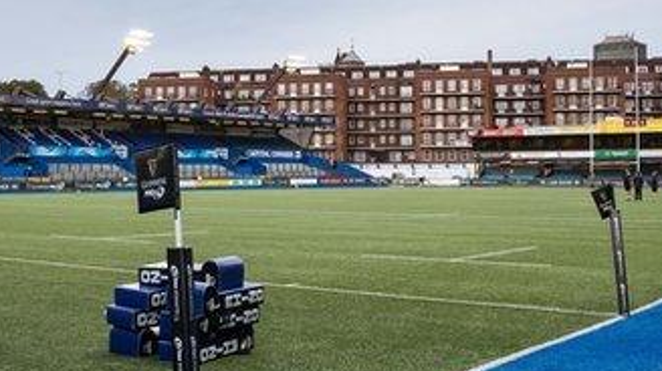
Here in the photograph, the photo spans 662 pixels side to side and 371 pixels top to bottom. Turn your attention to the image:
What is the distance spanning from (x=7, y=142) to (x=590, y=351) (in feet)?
246

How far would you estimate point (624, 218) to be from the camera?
3200 cm

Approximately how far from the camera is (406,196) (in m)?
59.3

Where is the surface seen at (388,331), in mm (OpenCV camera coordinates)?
(617, 1592, 10249)

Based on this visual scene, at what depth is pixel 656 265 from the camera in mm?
17251

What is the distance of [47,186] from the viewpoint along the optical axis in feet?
230

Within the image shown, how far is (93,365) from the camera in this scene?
8.31 metres

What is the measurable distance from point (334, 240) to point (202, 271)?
14.7m

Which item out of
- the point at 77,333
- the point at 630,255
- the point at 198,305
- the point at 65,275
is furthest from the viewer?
the point at 630,255

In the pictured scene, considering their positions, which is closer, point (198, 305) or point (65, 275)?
point (198, 305)

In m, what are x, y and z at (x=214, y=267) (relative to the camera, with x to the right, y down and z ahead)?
(-1.03, 0.72, 8.22)

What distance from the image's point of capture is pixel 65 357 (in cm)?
863

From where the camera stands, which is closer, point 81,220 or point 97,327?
point 97,327

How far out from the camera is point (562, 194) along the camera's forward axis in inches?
2467

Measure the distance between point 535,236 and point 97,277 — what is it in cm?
1289

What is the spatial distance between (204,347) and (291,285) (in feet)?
19.8

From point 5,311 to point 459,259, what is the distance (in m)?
9.60

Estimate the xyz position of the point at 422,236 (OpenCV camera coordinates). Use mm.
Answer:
(2326, 1317, 24182)

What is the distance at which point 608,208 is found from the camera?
11962 mm

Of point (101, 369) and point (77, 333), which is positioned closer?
point (101, 369)

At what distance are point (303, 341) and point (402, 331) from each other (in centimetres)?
126

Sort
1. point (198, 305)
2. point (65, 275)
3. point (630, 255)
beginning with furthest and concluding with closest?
point (630, 255) → point (65, 275) → point (198, 305)

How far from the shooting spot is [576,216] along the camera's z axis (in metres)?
34.2
